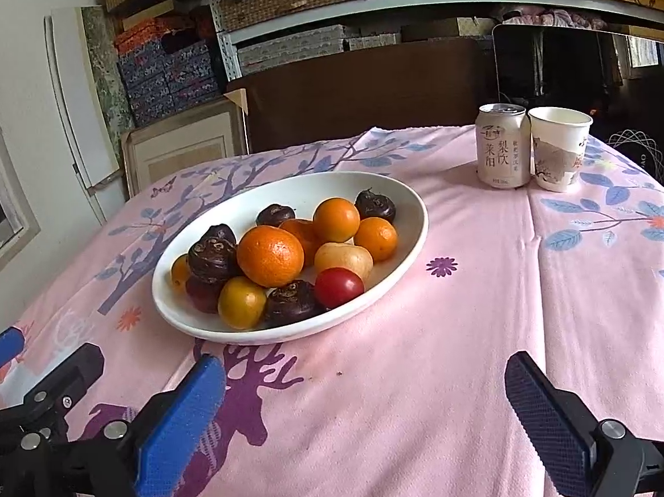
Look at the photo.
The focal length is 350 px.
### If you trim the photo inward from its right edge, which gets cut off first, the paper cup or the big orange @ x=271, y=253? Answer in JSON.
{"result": "the paper cup"}

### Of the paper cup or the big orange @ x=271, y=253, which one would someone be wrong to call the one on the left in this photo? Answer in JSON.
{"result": "the paper cup"}

